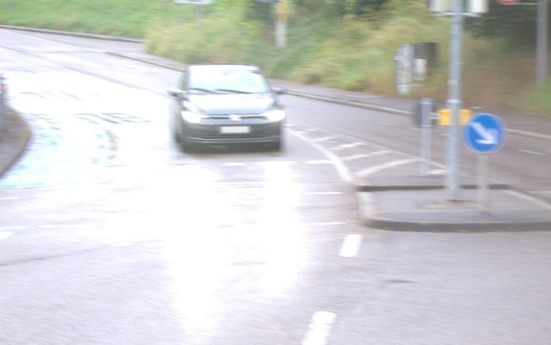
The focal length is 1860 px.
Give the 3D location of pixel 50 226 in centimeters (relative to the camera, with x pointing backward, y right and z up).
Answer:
(-1958, -236, -56)

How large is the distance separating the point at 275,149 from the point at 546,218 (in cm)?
1157

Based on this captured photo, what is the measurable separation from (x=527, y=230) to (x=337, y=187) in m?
6.36

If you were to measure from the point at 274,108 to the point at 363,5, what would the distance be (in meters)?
33.7

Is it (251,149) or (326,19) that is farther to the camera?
(326,19)

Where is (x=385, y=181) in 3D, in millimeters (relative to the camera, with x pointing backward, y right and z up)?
(-24311, 1437, -115)

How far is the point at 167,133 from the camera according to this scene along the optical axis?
34254mm

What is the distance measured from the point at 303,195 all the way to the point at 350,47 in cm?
3467

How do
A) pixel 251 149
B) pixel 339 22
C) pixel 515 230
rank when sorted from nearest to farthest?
pixel 515 230 → pixel 251 149 → pixel 339 22

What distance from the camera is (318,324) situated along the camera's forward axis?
11727 mm

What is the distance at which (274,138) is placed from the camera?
3248cm

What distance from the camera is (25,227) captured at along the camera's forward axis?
1957cm

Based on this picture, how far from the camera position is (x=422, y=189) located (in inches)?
922

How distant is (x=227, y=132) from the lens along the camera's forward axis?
103 feet

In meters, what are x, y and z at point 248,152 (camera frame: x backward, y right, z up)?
(-30.11, -0.43, 0.33)

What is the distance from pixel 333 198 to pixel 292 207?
1.18 meters

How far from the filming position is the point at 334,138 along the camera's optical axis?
32512mm

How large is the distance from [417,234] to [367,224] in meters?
1.53

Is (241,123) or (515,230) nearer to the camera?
(515,230)

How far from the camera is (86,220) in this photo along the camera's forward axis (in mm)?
20369

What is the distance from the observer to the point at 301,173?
2642 cm

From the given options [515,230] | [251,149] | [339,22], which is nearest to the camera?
[515,230]

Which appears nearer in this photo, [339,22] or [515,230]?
[515,230]
